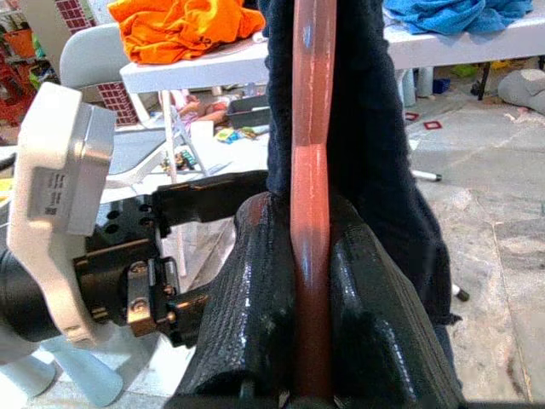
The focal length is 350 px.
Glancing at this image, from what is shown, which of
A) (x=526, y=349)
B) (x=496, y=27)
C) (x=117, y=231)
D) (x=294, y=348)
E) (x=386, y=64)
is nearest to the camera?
(x=294, y=348)

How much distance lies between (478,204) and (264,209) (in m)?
1.303

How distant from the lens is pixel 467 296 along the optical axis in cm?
92.1

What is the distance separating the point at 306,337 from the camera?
6.3 cm

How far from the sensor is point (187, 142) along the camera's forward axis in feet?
4.094

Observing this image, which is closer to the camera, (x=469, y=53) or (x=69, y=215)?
(x=69, y=215)

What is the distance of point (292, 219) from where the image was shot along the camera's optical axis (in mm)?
71

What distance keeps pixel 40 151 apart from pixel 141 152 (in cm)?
107.0

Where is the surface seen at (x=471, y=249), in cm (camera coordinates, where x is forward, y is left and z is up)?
(104.4, -59.6, -14.6)

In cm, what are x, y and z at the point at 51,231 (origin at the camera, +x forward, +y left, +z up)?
(11.9, 7.7, -1.1)

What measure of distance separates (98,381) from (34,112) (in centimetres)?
99.8

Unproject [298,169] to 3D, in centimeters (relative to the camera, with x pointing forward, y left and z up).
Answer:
(7.2, -0.5, 0.6)

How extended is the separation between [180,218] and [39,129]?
85mm

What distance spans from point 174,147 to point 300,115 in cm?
114.2

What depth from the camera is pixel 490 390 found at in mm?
773

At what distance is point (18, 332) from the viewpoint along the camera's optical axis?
14.3 centimetres

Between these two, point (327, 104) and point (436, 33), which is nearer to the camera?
point (327, 104)

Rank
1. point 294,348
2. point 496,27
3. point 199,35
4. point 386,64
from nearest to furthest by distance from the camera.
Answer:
point 294,348 < point 386,64 < point 496,27 < point 199,35

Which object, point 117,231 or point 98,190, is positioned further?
point 117,231

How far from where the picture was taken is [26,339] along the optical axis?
0.147 meters

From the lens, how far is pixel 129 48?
669 mm

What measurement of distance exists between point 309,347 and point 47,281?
10.8 cm

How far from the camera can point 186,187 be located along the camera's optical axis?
0.176 meters
